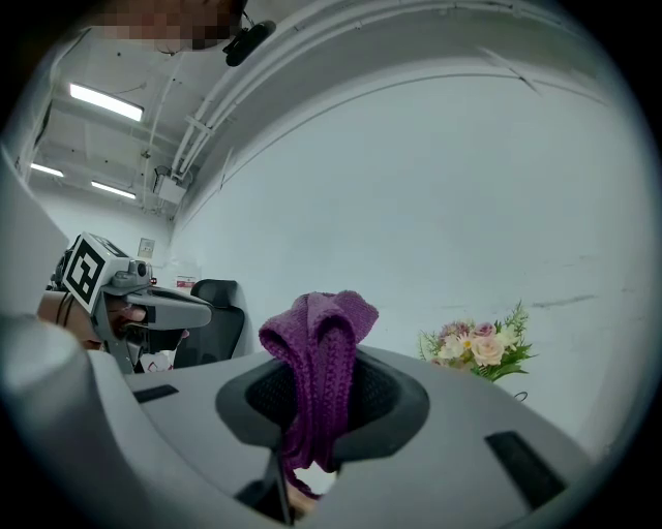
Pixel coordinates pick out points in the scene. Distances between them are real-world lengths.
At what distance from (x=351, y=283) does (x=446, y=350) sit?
323 millimetres

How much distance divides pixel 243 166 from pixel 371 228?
1.283 m

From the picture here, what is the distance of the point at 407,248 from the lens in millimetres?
406

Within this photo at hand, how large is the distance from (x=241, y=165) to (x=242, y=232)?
74.8 centimetres

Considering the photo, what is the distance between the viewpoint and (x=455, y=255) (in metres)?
0.337

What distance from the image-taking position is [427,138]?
0.407 m

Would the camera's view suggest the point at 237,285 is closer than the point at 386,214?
No

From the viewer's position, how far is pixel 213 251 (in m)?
1.094

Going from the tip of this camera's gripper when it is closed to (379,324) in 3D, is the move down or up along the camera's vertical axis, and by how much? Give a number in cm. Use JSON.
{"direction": "down", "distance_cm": 11.6}

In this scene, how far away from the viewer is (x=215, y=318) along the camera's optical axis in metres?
0.709

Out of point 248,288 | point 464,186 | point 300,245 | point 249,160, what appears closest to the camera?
point 464,186

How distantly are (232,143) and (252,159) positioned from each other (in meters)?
1.020

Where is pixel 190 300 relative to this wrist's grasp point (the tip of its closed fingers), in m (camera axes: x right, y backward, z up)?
(-0.176, -0.055, 0.007)

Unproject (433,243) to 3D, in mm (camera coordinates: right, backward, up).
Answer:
(274, -370, 57)

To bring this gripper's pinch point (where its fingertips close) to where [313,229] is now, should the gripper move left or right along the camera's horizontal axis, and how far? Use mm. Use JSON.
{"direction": "left", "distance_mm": 57}

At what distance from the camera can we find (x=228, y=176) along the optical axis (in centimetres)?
124.7

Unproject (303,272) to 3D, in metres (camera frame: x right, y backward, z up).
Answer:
(-0.102, -0.579, -0.028)

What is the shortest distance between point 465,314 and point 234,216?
51.29 inches

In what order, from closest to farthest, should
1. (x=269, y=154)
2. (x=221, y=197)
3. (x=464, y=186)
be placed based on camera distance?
(x=464, y=186), (x=269, y=154), (x=221, y=197)

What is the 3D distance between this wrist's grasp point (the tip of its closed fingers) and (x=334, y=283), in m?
0.399

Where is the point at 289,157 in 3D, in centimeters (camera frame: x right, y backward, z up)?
(-23.7, -77.4, 61.3)

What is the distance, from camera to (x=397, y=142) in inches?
18.26

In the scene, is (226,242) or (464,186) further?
(226,242)

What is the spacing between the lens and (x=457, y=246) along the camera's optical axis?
336 mm

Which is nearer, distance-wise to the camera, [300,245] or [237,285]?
[300,245]

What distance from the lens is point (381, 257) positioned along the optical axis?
17.30 inches

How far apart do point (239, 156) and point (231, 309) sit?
4.634ft
